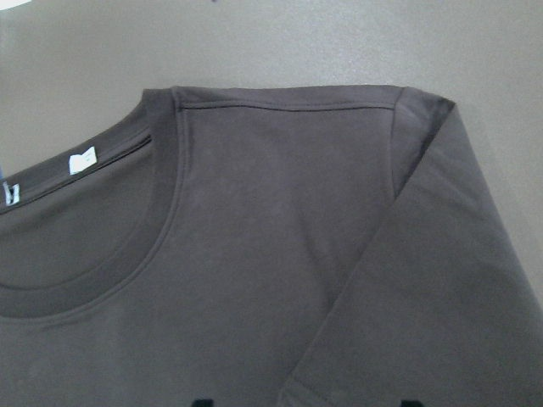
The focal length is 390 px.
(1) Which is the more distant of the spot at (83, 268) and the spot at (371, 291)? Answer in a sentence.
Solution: Measured from the camera, the farther of the spot at (83, 268) and the spot at (371, 291) is the spot at (83, 268).
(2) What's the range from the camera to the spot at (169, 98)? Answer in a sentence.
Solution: Along the camera's viewing axis, the spot at (169, 98) is 24.7 centimeters out.
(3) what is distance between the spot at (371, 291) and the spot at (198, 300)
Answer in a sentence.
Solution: The 3D distance between the spot at (371, 291) and the spot at (198, 300) comes to 9.5 centimeters.
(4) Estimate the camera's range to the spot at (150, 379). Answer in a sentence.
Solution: From the lens, the spot at (150, 379) is about 21.8 centimeters away.
